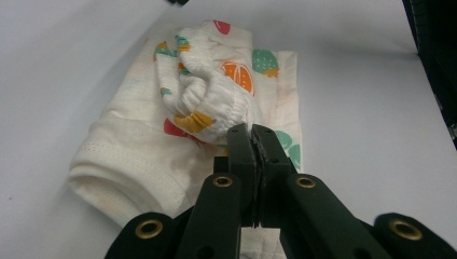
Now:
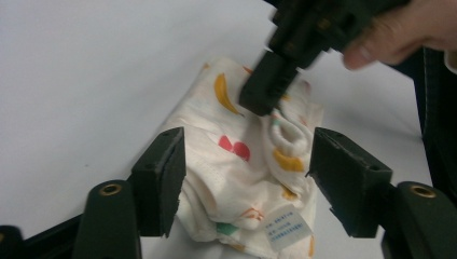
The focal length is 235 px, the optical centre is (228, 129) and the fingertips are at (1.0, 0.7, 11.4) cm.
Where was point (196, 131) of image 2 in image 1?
[129, 123]
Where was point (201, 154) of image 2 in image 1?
[136, 152]
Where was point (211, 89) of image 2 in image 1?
[150, 62]
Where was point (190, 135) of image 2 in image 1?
[121, 130]
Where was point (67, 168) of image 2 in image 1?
out of view
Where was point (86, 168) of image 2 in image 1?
[10, 202]
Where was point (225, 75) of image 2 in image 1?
[167, 42]
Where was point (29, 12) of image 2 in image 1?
out of view
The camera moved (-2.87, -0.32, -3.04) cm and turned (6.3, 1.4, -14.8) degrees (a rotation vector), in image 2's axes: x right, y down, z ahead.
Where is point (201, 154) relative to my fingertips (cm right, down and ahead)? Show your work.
Same point in image 1: (136, 152)
Lens distortion: small
Corrected for the turn = (136, 152) rotated by (-6.3, -1.4, 14.8) degrees = (122, 153)
Disparity in x = 122 - 201 = -79 px
Pixels from centre = 122 - 228 = -106 px
Depth = (focal length * move right - pixels from centre * move ahead) / disparity = (235 * (-2.87) - (-106) * (-3.04)) / (-79) = (-674.45 - 322.24) / (-79) = -996.69 / (-79) = 12.6 cm
Right of the camera = (x - centre x) * depth / focal length = (201 - 228) * 12.6 / 235 = -1.4 cm
Down from the camera = (y - centre y) * depth / focal length = (154 - 129) * 12.6 / 235 = 1.3 cm
Offset = (right, down, depth) - fingertips = (-1.4, 1.3, 12.6) - (1.0, 0.7, 11.4) = (-2.4, 0.6, 1.2) cm
Between the fingers? maybe
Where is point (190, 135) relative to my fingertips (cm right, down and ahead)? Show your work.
Same point in image 1: (121, 130)
Lens distortion: small
Corrected for the turn = (121, 130) rotated by (-6.3, -1.4, 14.8) degrees = (114, 127)
Disparity in x = 114 - 190 = -76 px
Pixels from centre = 114 - 228 = -114 px
Depth = (focal length * move right - pixels from centre * move ahead) / disparity = (235 * (-2.87) - (-114) * (-3.04)) / (-76) = (-674.45 - 346.56) / (-76) = -1021.01 / (-76) = 13.4 cm
Right of the camera = (x - centre x) * depth / focal length = (190 - 228) * 13.4 / 235 = -2.2 cm
Down from the camera = (y - centre y) * depth / focal length = (135 - 129) * 13.4 / 235 = 0.3 cm
Offset = (right, down, depth) - fingertips = (-2.2, 0.3, 13.4) - (1.0, 0.7, 11.4) = (-3.2, -0.4, 2.0) cm
Between the fingers? no
